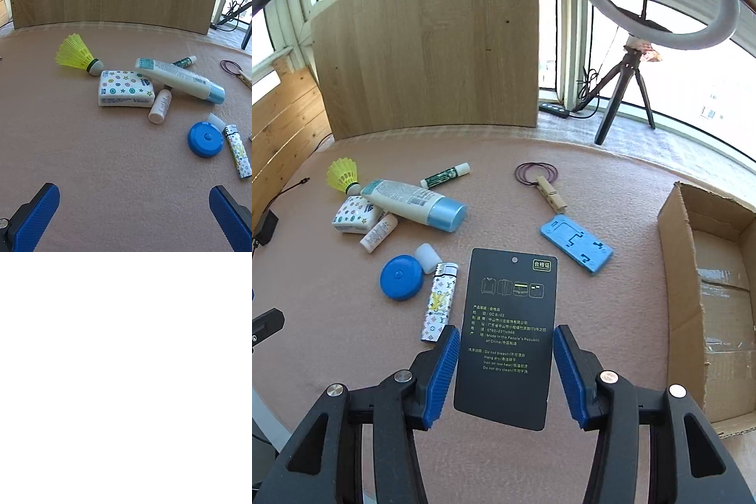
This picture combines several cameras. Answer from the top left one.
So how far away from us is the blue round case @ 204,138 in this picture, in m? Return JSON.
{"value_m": 0.220}
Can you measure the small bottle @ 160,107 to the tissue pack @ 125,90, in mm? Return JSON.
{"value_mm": 51}
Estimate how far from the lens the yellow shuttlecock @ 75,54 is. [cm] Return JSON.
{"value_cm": 25.5}
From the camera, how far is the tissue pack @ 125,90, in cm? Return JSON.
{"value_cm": 23.2}
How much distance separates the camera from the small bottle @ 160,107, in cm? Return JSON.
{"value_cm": 23.2}
